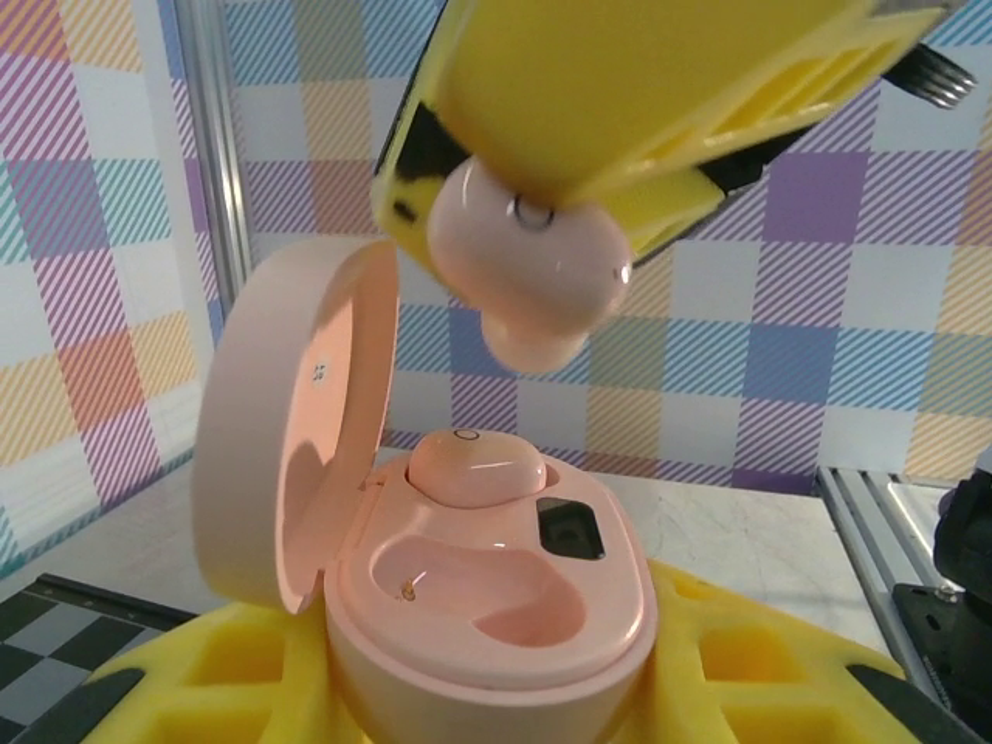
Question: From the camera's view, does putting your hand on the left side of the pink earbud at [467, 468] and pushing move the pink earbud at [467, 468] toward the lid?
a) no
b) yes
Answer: a)

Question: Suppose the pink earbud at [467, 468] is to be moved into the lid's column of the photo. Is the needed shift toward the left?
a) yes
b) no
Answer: a)

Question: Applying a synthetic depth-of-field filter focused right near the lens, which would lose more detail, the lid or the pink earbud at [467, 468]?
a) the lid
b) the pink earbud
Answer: b)

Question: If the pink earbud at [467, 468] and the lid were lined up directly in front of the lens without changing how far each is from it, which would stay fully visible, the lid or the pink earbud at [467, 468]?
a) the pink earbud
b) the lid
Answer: b)

